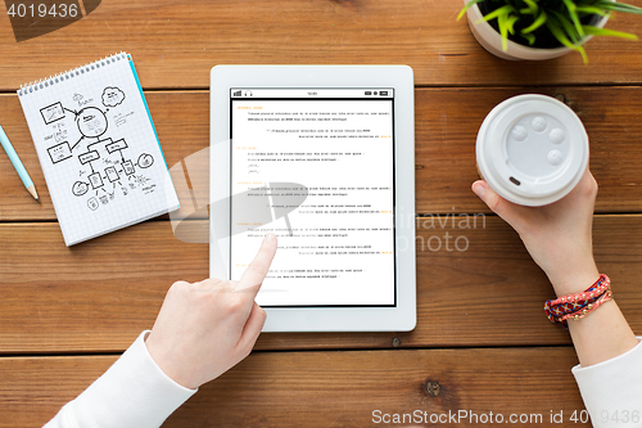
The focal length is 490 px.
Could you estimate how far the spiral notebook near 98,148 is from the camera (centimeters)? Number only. 44.5
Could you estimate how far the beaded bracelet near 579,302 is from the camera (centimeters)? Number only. 41.4
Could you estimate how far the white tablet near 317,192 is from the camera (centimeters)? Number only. 43.4
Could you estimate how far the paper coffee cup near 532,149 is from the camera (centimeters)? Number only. 38.4
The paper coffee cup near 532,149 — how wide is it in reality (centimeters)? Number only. 8.8
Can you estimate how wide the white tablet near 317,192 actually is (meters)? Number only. 0.186
